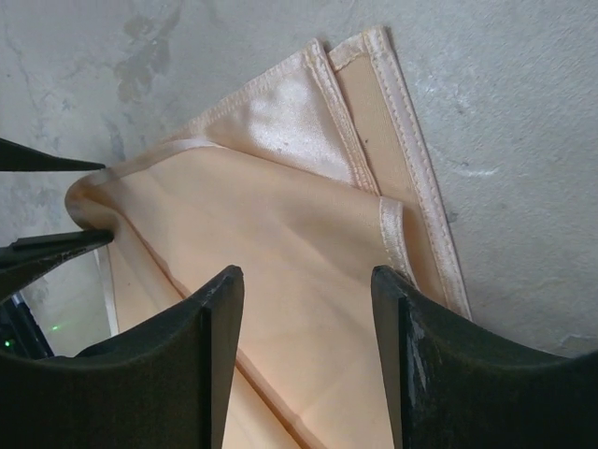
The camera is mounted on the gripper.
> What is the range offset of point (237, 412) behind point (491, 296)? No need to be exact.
3 in
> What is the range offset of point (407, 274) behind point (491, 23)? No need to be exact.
1 in
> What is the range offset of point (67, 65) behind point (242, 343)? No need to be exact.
3 in
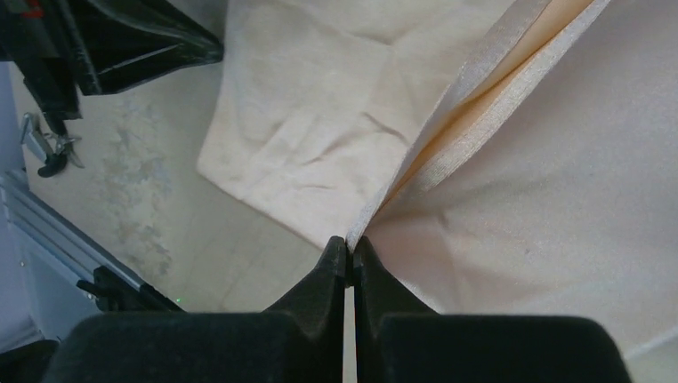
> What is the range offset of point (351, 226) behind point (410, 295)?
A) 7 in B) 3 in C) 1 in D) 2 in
A) 7 in
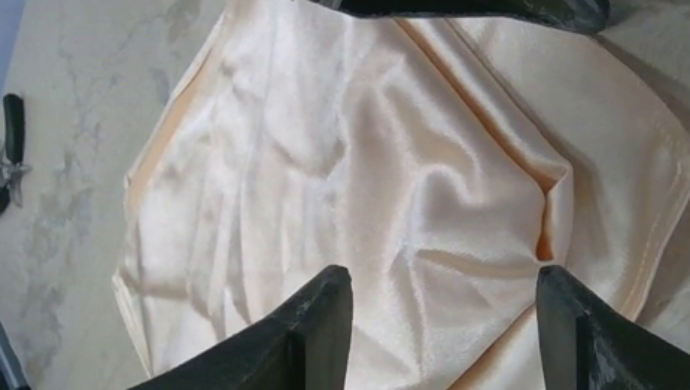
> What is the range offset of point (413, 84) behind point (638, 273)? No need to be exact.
2 in
